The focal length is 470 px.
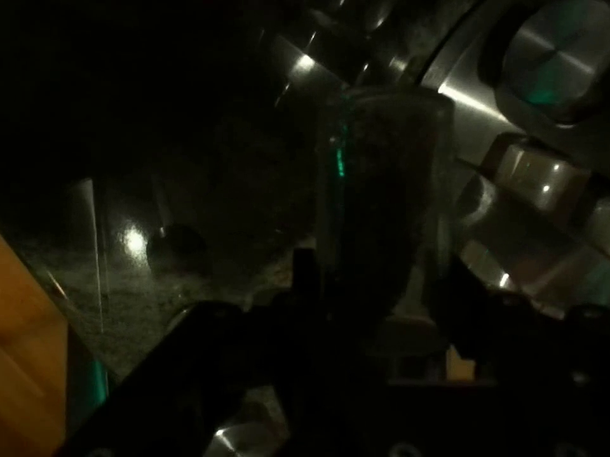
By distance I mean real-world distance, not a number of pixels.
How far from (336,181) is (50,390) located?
5.523 ft

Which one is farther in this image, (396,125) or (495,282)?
(495,282)

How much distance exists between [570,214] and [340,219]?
15.4 centimetres

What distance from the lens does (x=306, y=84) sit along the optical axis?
236mm

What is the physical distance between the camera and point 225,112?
22.7 centimetres

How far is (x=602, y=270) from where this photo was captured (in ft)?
0.679

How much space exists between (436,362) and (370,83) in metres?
0.161

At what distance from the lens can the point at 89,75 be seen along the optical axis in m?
0.194

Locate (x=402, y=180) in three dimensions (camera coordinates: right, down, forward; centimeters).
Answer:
(2.9, -1.4, 13.9)

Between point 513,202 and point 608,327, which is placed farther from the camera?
point 513,202

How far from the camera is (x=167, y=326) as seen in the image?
28.6cm

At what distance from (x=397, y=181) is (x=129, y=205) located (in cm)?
15.1

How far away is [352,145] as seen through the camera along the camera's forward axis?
139mm

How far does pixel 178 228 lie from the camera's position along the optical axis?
25.4cm

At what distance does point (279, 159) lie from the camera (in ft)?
0.835

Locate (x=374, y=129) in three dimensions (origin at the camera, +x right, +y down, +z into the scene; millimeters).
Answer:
(20, -29, 138)

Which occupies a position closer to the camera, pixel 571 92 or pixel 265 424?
pixel 571 92

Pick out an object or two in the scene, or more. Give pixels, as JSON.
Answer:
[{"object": "glass jar", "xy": [385, 165]}]
